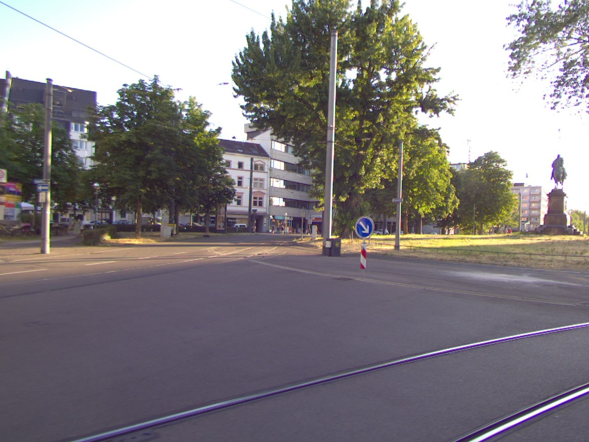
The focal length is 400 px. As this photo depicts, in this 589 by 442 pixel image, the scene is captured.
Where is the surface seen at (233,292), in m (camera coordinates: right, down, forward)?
(-1.27, 1.44, 8.24)

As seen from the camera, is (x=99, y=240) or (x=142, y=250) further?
(x=99, y=240)

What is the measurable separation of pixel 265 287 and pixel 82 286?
3975mm

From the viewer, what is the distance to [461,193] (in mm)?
77083

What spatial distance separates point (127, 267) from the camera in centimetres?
1233

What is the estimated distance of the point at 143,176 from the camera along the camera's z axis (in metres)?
29.4

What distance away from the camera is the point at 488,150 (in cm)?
7556

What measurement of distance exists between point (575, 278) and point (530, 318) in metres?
8.03

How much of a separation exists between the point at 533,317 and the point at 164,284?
7.55m

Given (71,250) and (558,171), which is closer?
(71,250)

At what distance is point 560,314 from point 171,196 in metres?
31.0

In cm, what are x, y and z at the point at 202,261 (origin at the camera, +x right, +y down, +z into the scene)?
(-348, 147, 1515)

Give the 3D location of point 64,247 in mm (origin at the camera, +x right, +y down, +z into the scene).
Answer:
(-11650, 1295, 20331)

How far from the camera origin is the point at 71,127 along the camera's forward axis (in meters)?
68.5

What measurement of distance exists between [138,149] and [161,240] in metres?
6.80

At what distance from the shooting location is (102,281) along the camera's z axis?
954 centimetres

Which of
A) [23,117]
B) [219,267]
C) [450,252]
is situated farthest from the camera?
[23,117]

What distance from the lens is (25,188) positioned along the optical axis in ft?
102

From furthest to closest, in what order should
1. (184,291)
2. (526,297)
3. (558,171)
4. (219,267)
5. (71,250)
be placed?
(558,171), (71,250), (219,267), (526,297), (184,291)

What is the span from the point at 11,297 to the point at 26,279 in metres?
2.40

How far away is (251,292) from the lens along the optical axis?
840 cm

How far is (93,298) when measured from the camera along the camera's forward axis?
7198 millimetres

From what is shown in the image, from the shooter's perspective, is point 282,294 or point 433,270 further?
point 433,270
